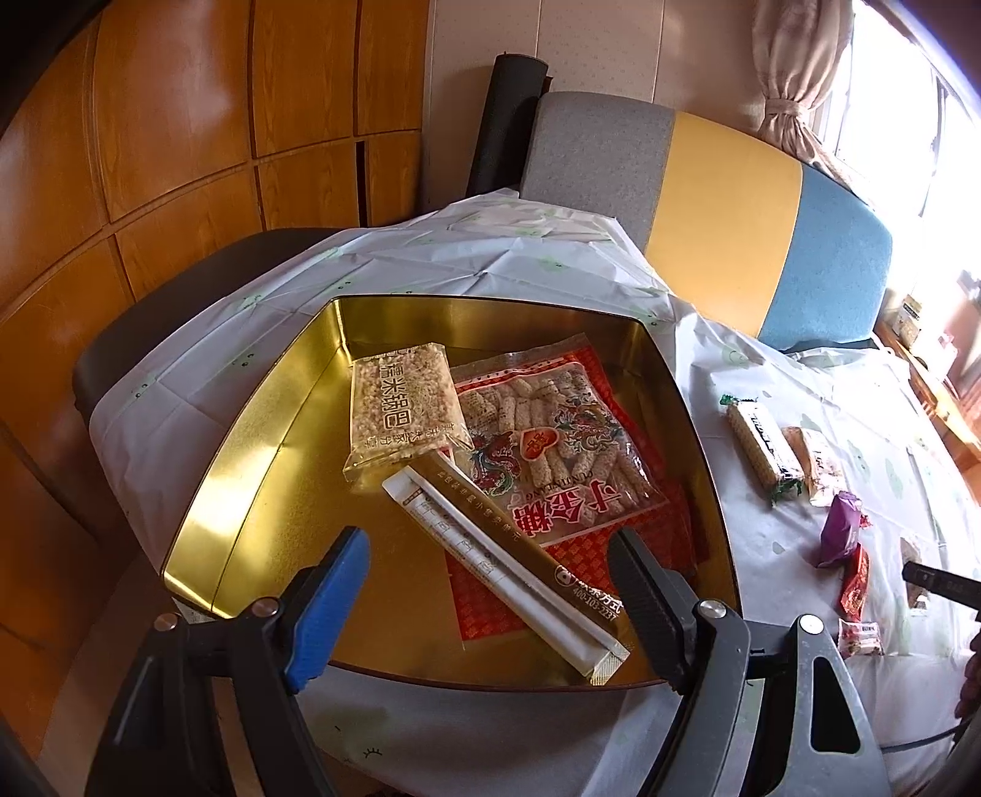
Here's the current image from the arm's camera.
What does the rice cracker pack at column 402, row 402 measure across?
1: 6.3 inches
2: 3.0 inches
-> 2
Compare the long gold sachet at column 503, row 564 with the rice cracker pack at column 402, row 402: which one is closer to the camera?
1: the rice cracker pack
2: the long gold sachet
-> 2
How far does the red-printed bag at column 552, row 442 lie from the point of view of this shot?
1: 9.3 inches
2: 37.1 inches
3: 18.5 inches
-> 1
